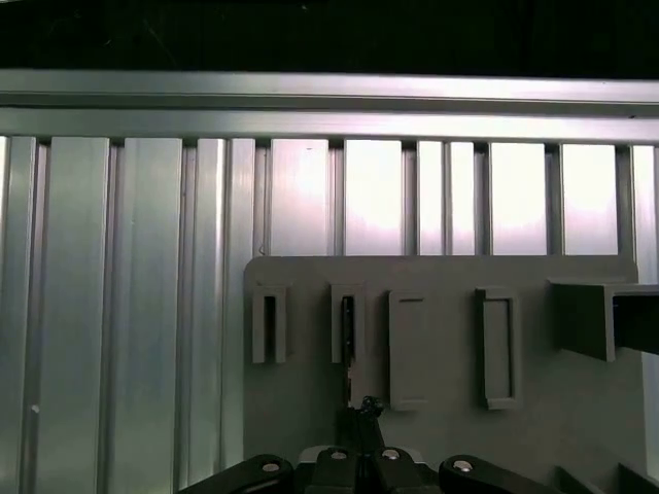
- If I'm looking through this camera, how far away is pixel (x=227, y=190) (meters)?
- Around 0.218m.
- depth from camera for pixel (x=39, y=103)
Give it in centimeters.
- 22.0cm or so.
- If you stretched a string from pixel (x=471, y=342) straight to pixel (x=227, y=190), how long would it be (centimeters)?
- Just about 15.1cm.
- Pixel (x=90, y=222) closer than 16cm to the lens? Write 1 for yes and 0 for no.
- 0
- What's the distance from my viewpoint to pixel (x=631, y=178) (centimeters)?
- 22.4cm.
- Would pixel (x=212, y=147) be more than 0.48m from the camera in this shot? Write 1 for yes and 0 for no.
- 0
